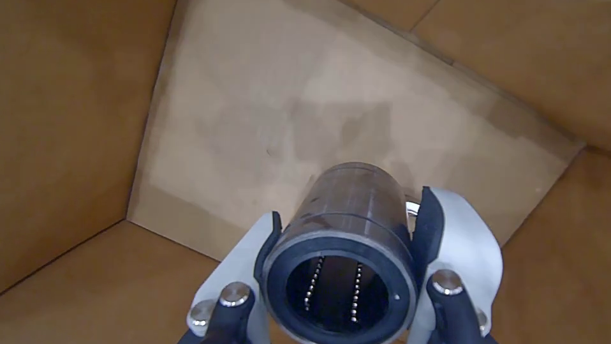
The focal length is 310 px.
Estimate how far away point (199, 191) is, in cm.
23.6
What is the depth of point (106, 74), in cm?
16.5
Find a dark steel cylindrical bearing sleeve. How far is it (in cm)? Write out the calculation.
Pixel: (343, 202)
Edges: (261, 267), (410, 252)
Apparent size = sqrt((410 - 261)^2 + (267 - 252)^2) = 150 px
True size ≈ 4.8 cm
Distance from the camera = focal length * true size / apparent size = 310 * 4.8 / 150 = 9.9 cm
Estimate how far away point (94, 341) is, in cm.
16.9
